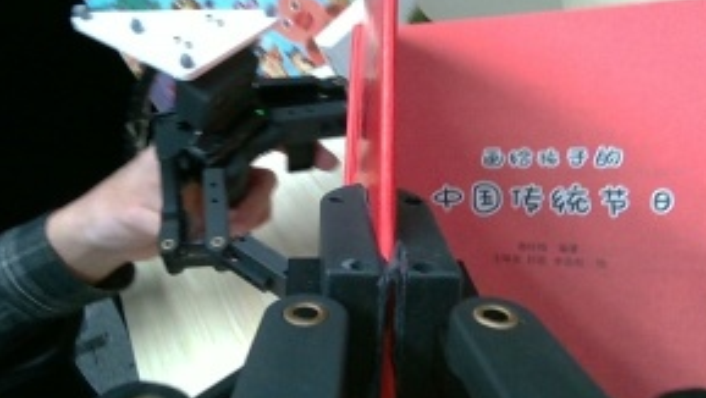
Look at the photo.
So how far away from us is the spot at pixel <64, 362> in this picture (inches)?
17.7 in
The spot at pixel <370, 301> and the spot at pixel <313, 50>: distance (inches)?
19.1 in
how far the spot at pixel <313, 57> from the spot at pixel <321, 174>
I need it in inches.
6.8 in
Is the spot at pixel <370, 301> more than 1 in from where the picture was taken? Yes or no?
Yes
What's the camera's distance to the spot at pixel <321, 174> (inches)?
16.4 in
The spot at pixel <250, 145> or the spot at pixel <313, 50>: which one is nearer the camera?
The spot at pixel <250, 145>
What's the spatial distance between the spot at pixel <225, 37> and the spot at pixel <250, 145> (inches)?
2.4 in
